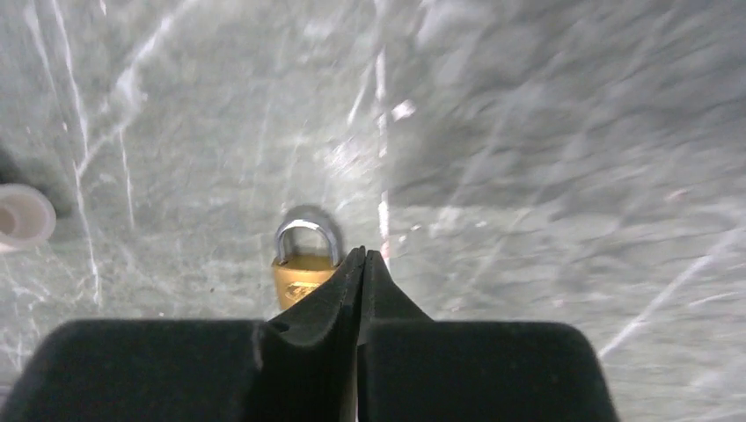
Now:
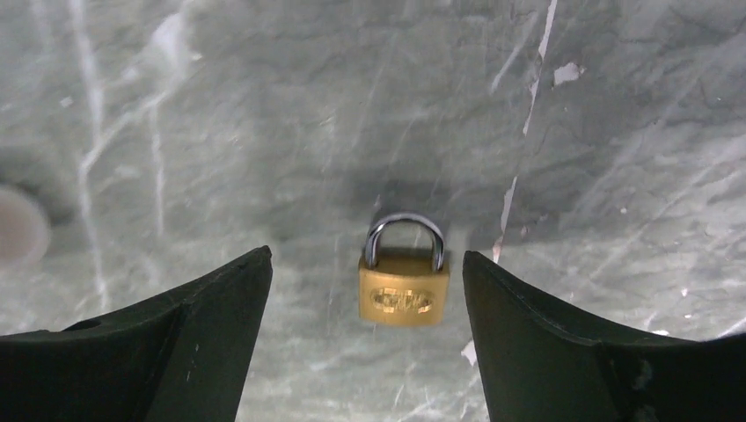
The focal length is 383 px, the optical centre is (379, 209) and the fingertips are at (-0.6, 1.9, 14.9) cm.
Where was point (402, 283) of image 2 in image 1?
[307, 277]
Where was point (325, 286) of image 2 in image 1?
[257, 278]
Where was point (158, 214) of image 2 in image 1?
[130, 212]
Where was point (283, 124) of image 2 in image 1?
[207, 146]
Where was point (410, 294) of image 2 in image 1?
[316, 286]
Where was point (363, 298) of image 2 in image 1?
[279, 288]
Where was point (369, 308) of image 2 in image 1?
[282, 298]
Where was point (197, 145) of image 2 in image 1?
[151, 160]
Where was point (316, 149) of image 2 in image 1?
[232, 165]
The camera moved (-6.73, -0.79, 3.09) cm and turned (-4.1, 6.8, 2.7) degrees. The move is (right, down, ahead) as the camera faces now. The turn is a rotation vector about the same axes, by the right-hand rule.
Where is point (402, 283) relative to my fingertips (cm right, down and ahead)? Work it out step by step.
Match in image 1: (307, 277)
Lens distortion: small
Without the rotation = (307, 277) rotated by (4.1, -6.8, -2.7) degrees = (262, 255)
Parallax in x = 262 - 402 = -140 px
Pixels from centre = 262 - 379 = -117 px
Depth = (focal length * move right - pixels from centre * move ahead) / parallax = (383 * (-6.73) - (-117) * 3.09) / (-140) = (-2577.59 - (-361.53)) / (-140) = -2216.06 / (-140) = 15.8 cm
Right of the camera = (x - centre x) * depth / focal length = (402 - 379) * 15.8 / 383 = 0.9 cm
Down from the camera = (y - centre y) * depth / focal length = (283 - 209) * 15.8 / 383 = 3.1 cm
From the fingertips = (right, down, depth) - fingertips = (0.9, 3.1, 15.8) - (-0.6, 1.9, 14.9) = (1.5, 1.2, 0.9) cm
Between the fingers? maybe
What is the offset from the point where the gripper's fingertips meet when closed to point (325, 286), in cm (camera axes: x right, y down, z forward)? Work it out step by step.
Match in image 1: (257, 278)
Lens distortion: small
Without the rotation = (257, 278) rotated by (4.1, -6.8, -2.7) degrees = (209, 259)
Parallax in x = 209 - 325 = -116 px
Pixels from centre = 209 - 379 = -170 px
Depth = (focal length * move right - pixels from centre * move ahead) / parallax = (383 * (-6.73) - (-170) * 3.09) / (-116) = (-2577.59 - (-525.3)) / (-116) = -2052.29 / (-116) = 17.7 cm
Right of the camera = (x - centre x) * depth / focal length = (325 - 379) * 17.7 / 383 = -2.5 cm
Down from the camera = (y - centre y) * depth / focal length = (286 - 209) * 17.7 / 383 = 3.6 cm
From the fingertips = (right, down, depth) - fingertips = (-2.5, 3.6, 17.7) - (-0.6, 1.9, 14.9) = (-1.9, 1.7, 2.8) cm
Between the fingers? no
